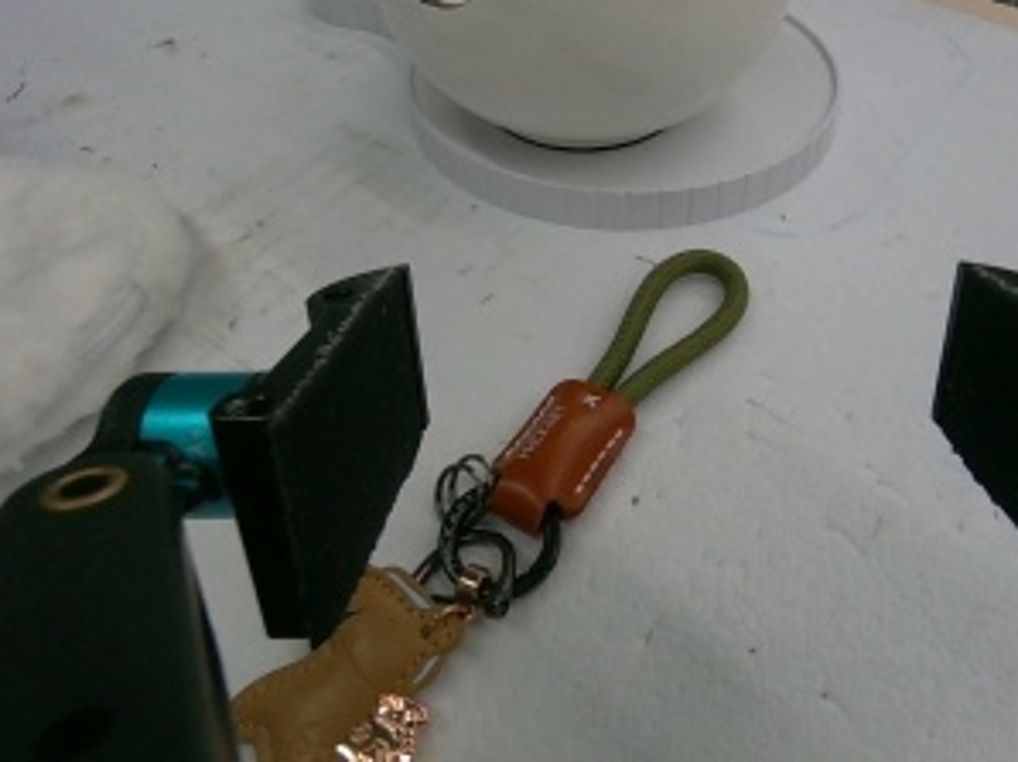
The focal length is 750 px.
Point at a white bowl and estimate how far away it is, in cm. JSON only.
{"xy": [582, 39], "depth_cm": 19.6}
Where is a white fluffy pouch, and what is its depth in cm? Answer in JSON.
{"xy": [46, 251], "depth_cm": 21.7}
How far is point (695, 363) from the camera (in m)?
0.208
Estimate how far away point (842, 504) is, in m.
0.180
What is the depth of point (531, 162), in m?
0.247
